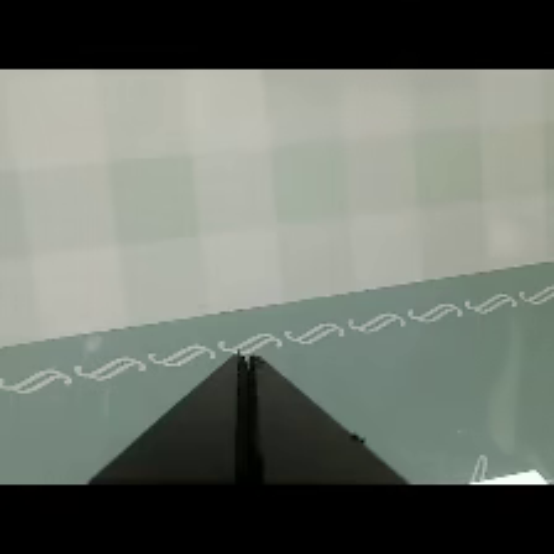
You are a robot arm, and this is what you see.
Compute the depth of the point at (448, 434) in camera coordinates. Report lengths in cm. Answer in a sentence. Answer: The depth of the point at (448, 434) is 33.6 cm.
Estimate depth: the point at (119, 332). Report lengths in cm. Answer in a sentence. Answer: The point at (119, 332) has a depth from the camera of 28.5 cm.
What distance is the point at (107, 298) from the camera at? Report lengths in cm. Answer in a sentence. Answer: The point at (107, 298) appears at a camera distance of 28.2 cm.
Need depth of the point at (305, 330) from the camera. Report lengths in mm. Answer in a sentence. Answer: The depth of the point at (305, 330) is 308 mm.
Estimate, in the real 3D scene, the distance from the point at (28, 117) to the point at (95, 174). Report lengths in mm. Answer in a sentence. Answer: A string stretched from the point at (28, 117) to the point at (95, 174) would measure 37 mm.
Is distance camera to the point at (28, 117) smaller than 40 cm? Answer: Yes
